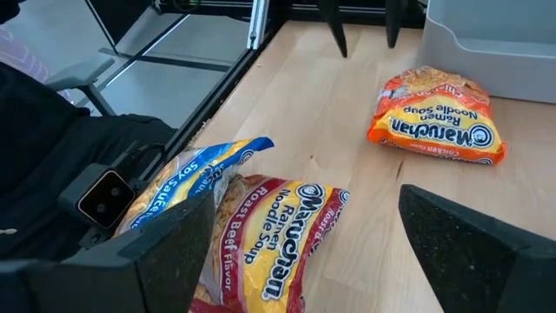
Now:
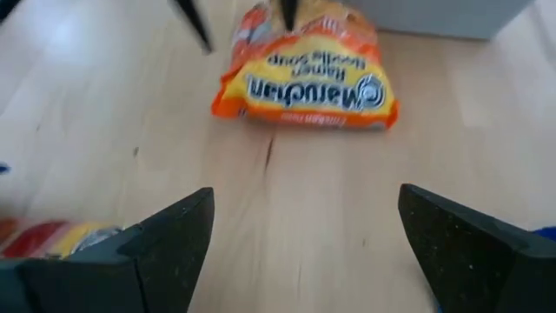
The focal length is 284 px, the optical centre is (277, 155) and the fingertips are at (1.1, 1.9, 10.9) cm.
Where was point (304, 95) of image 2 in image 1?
[428, 132]
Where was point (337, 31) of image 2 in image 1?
[456, 94]
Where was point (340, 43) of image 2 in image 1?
[458, 101]
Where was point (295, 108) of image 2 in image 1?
[421, 140]
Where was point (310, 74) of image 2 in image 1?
[433, 119]
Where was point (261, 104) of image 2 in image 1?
[398, 134]
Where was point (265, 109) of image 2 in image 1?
[400, 138]
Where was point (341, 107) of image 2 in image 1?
[456, 143]
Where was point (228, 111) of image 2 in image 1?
[375, 137]
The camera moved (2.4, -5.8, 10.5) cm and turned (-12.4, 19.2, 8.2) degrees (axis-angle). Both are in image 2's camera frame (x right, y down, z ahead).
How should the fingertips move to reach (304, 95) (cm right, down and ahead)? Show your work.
Same point in image 1: (428, 132)
Lens distortion: small
Corrected for the turn = (428, 132) rotated by (12.4, -19.2, -8.2) degrees = (316, 60)
Parallax in y = 60 - 95 = -35 px
Pixels from centre = 60 - 155 = -95 px
Depth = (focal length * move down - pixels from centre * move ahead) / parallax = (284 * (-5.8) - (-95) * 10.5) / (-35) = (-1647.2 - (-997.5)) / (-35) = -649.7 / (-35) = 18.6 cm
Right of the camera = (x - centre x) * depth / focal length = (304 - 277) * 18.6 / 284 = 1.8 cm
Down from the camera = (y - centre y) * depth / focal length = (95 - 155) * 18.6 / 284 = -3.9 cm
From the fingertips = (right, down, depth) - fingertips = (1.8, -3.9, 18.6) - (1.1, 1.9, 10.9) = (0.7, -5.8, 7.7) cm
Between the fingers? no
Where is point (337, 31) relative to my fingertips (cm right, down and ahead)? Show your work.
Same point in image 1: (456, 94)
Lens distortion: small, but there's too little parallax to triangulate reliably
Depth by eye: about 19.1 cm
Right of the camera = (x - centre x) * depth / focal length = (337 - 277) * 19.1 / 284 = 4.0 cm
Down from the camera = (y - centre y) * depth / focal length = (31 - 155) * 19.1 / 284 = -8.3 cm
From the fingertips = (right, down, depth) - fingertips = (4.0, -8.3, 19.1) - (1.1, 1.9, 10.9) = (2.9, -10.2, 8.2) cm
Between the fingers? no
